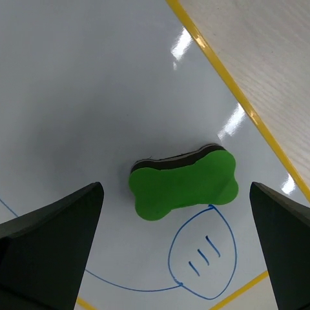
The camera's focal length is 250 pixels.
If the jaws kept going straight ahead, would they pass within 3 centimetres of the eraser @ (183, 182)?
Yes.
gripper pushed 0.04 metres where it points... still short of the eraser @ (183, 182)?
No.
